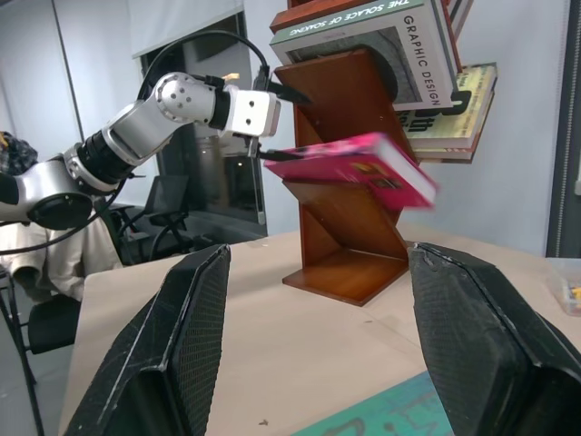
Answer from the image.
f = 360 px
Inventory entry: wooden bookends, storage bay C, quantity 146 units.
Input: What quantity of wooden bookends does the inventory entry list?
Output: The entry lists 146 units of wooden bookends.
Input: How far is the magenta-pink book located at (x=349, y=168) from where the picture was taken in centimetres? Tell me briefly.
Output: Approximately 44.3 cm.
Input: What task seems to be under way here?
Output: A robot arm seems to be putting a book onto a shelf or taking one off it.
Input: I'm trying to tell which is farther from the camera, the surface at (x=391, y=262) or the surface at (x=210, y=251). Answer in a sentence.
Output: The surface at (x=391, y=262) is the more distant one.
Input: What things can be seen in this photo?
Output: There are several books, a brown wooden bookshelf, a robot arm, black gripper fingers, a table, a green mat, a chair and part of a person.
Input: Say whether the surface at (x=212, y=335) sits closer to the lens than the surface at (x=395, y=300) does. Write 1 for yes and 0 for no.
Output: 1
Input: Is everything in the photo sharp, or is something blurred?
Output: Some motion blur
